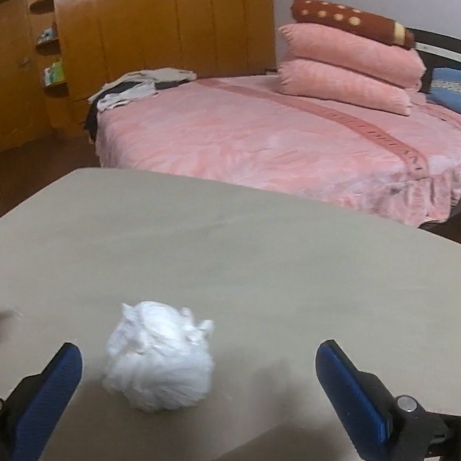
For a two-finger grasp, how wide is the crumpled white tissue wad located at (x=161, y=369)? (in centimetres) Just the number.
6

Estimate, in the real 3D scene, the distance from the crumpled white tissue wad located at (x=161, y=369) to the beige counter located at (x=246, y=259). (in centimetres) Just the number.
13

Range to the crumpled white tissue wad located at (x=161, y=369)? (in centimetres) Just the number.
13

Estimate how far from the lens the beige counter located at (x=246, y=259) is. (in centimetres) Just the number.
23

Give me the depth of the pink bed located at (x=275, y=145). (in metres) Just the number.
0.57

